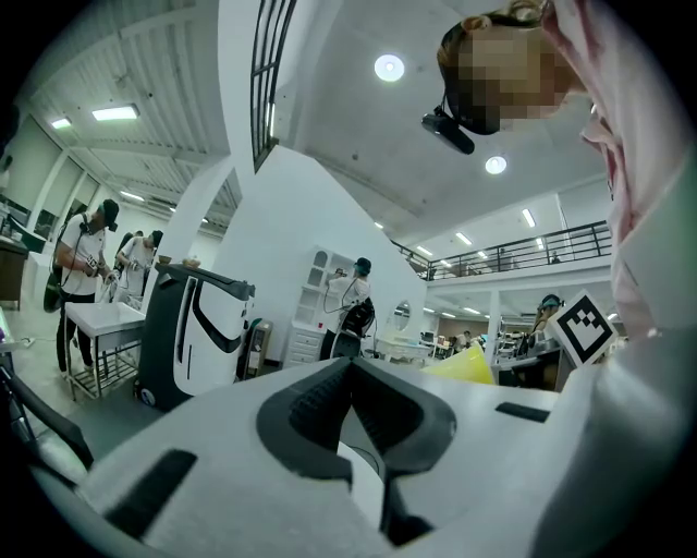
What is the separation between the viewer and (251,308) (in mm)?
1760

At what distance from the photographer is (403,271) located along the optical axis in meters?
3.194

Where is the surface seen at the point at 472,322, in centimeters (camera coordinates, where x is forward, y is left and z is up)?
(620.2, -550.9, -197.9)

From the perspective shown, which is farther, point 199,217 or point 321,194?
point 321,194

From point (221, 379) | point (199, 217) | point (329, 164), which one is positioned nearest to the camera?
point (221, 379)

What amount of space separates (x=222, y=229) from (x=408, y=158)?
19.494 ft

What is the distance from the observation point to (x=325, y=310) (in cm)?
230.3

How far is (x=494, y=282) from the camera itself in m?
3.427

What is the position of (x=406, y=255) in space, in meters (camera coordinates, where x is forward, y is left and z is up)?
(6.196, -2.275, 0.870)

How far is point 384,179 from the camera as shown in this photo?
17.371 ft

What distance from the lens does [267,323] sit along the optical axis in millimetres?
1873

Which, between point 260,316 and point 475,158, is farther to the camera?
point 475,158

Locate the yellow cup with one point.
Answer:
[472,365]

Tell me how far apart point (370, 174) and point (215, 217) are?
5.033 m

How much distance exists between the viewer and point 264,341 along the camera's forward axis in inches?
61.13

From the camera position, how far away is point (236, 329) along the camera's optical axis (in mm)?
1012

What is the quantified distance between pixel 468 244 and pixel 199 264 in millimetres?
8608

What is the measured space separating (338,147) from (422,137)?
2574 millimetres
